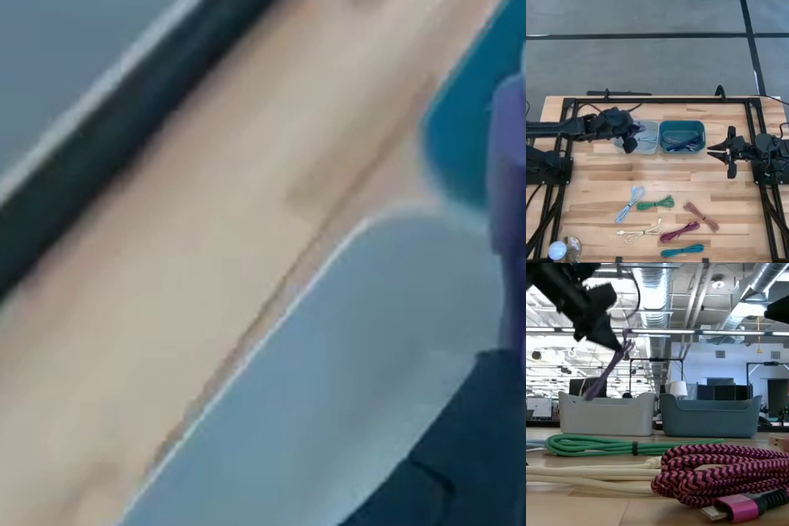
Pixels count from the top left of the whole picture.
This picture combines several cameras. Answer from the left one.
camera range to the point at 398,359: 29 cm
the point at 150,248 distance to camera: 37 cm
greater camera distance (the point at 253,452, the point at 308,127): The point at 308,127
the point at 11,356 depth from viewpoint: 36 cm
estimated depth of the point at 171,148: 40 cm
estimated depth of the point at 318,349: 26 cm
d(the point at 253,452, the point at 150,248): 13 cm
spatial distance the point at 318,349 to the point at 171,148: 17 cm
